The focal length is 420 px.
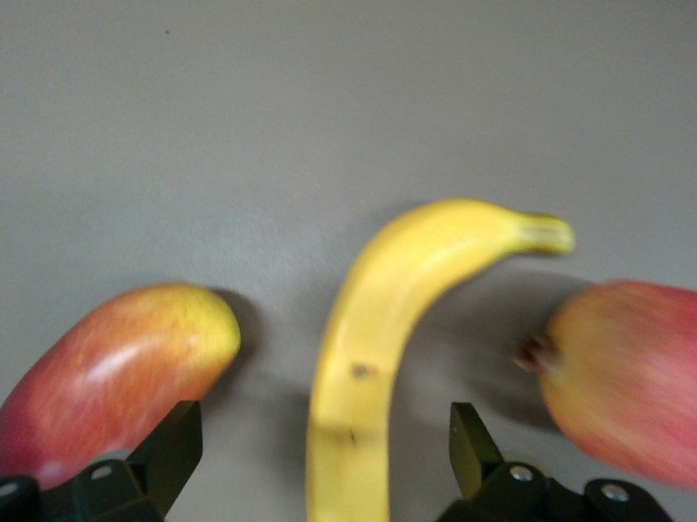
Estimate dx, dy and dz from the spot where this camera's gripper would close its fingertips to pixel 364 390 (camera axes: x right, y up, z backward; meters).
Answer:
(0.015, 0.012, -0.005)

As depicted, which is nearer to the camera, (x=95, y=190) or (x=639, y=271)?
(x=639, y=271)

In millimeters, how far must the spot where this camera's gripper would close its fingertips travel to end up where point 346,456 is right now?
16

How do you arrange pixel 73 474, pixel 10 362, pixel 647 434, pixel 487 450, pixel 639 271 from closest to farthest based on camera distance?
pixel 487 450 < pixel 647 434 < pixel 73 474 < pixel 639 271 < pixel 10 362

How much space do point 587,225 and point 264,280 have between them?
0.165m

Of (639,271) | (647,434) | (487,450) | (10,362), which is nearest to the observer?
(487,450)

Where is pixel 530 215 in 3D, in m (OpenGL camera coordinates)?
(0.079, 0.022, -0.186)

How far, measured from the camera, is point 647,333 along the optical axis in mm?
142

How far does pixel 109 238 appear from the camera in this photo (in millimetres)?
227

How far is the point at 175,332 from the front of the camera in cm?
17.6

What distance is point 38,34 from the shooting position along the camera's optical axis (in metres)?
0.238

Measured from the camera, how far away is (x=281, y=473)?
0.212 m

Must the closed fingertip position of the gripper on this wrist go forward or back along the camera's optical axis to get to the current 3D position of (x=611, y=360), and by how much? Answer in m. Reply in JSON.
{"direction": "back", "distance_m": 0.021}

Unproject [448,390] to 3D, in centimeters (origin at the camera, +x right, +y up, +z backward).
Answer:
(4.8, -6.2, -20.8)

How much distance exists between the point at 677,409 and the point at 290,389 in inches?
6.26

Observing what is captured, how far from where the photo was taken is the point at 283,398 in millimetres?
215

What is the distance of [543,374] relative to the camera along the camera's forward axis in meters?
0.165

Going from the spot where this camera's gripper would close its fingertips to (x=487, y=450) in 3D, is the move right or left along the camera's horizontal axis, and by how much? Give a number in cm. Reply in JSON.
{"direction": "right", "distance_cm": 4.8}

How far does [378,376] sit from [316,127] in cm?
13.2

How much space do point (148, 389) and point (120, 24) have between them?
20.3 cm

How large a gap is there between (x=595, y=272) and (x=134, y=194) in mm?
242

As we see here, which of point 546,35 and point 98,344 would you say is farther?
point 546,35

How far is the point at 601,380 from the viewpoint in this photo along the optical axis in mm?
144

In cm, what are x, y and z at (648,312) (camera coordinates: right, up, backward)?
(10.3, -1.6, -14.5)

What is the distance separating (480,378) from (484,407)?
0.014 metres

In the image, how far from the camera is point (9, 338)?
0.228 m
